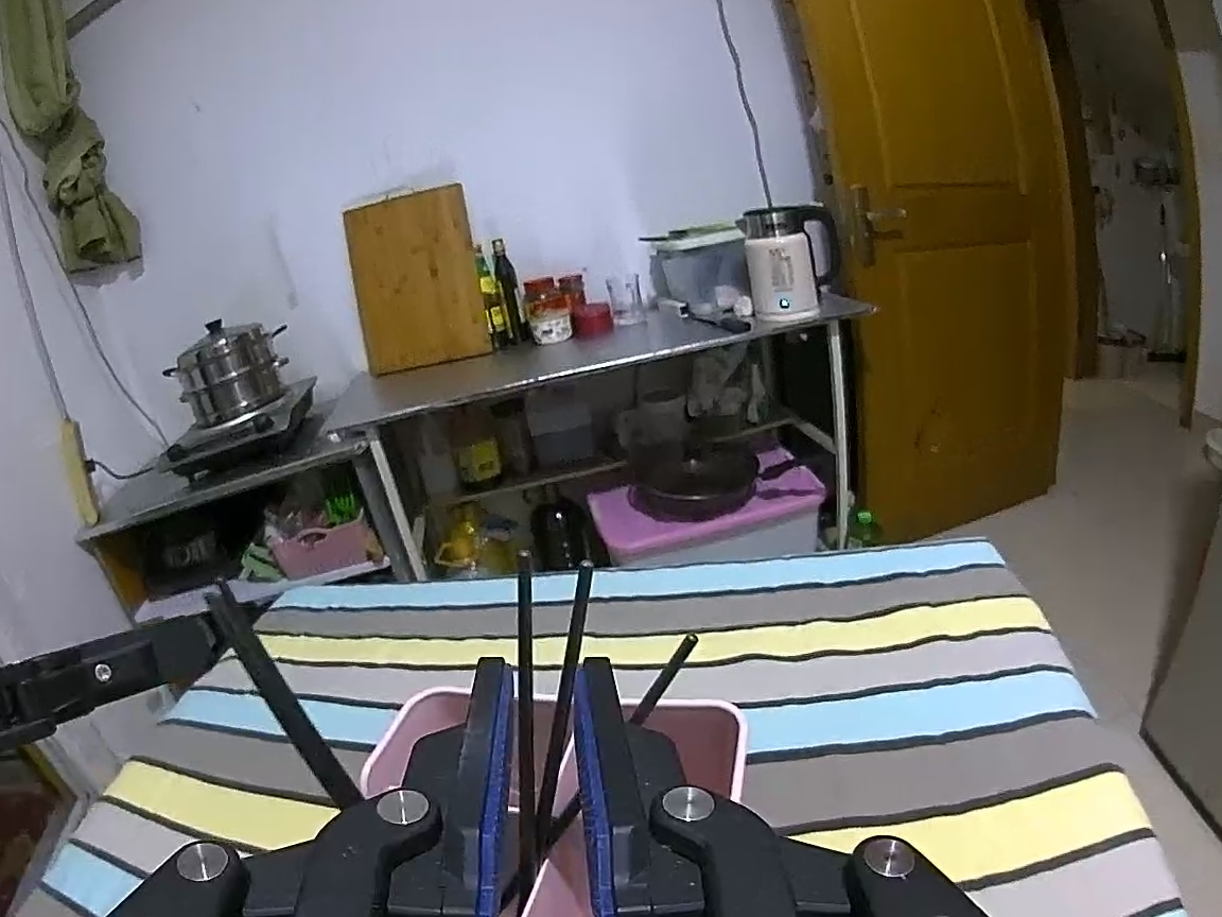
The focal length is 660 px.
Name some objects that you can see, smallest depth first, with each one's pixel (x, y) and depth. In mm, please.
1. white electric kettle: [787, 274]; 1197 mm
2. stainless steel pot: [229, 375]; 1290 mm
3. pink plastic basket: [313, 552]; 1322 mm
4. purple storage box: [781, 518]; 1399 mm
5. clear plastic container: [693, 265]; 1417 mm
6. black frying pan: [686, 483]; 1437 mm
7. wooden cutting board: [419, 299]; 1529 mm
8. clear plastic container: [559, 420]; 1619 mm

